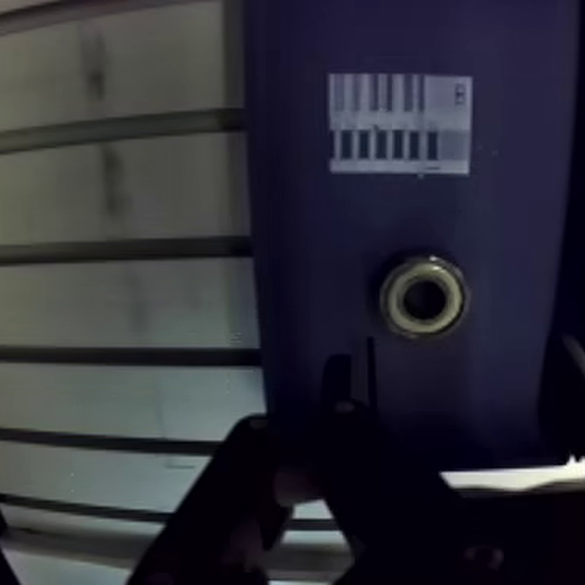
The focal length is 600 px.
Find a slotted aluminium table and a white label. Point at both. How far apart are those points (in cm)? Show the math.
Slotted aluminium table: at (59, 187), depth: about 21.9 cm
White label: at (402, 123), depth: about 20.4 cm
Difference across the image: about 13.8 cm
Depth difference = 21.9 - 20.4 = 1.5 cm
Distance = sqrt(difference across the image^2 + depth difference^2) = sqrt(13.8^2 + 1.5^2) = 13.9 cm
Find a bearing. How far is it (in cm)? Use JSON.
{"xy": [422, 296], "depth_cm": 22.6}
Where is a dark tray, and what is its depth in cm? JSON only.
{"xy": [307, 187], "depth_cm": 21.3}
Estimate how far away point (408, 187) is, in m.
0.213
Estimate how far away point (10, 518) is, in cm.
30.0
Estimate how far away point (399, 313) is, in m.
0.221
